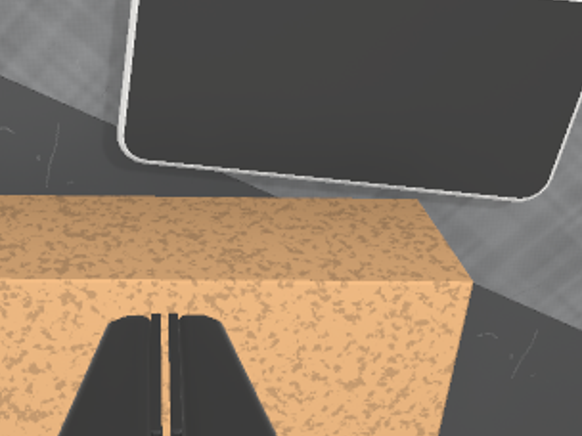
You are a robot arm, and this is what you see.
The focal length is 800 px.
- the phone seen at <353, 71> z distance from camera: 24.5 centimeters
- closer: the box seen at <4, 331> or pixel <535, 305>: the box seen at <4, 331>
- distance between the box seen at <4, 331> and the phone seen at <353, 71>: 12.8 centimeters
